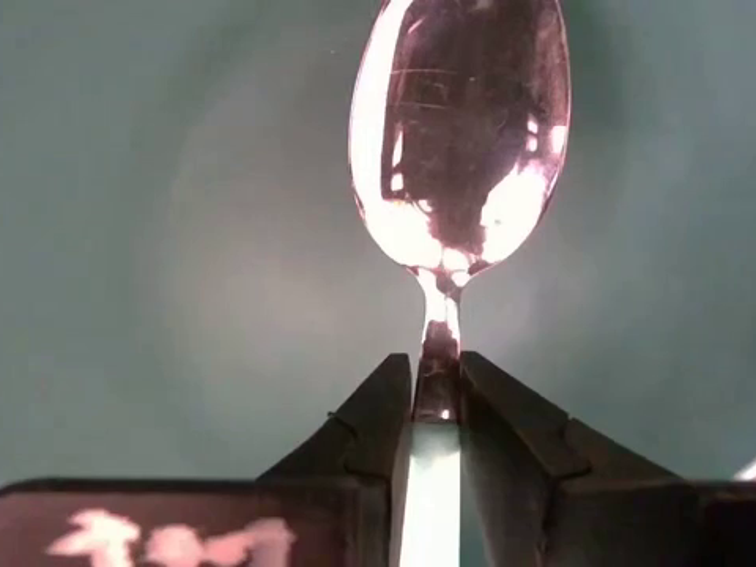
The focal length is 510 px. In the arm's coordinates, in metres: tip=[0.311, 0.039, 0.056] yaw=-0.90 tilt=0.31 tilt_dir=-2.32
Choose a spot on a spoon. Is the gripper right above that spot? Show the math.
Spoon: at (457, 134)
Spot straight below the gripper: (432, 372)
Gap right in the picture ≈ 0.004 m
Gap up in the picture ≈ 0.044 m
Picture right, in the arm's axes = (cos(yaw), sin(yaw)) = (cos(-0.90), sin(-0.90)) = (0.622, -0.783)
Picture up, in the arm's axes = (-sin(yaw), cos(yaw)) = (0.783, 0.622)
Move = gap right × picture right + gap up × picture up = 0.004 × (0.622, -0.783) + 0.044 × (0.783, 0.622) = (0.037, 0.024) m
Target = tip + move = (0.311, 0.039) + (0.037, 0.024) = (0.348, 0.063) m
Length of the move = √(0.037² + 0.024²) = 0.044 m
Lined up (within 0.02 m)? 0.044 ≥ 0.02, so no
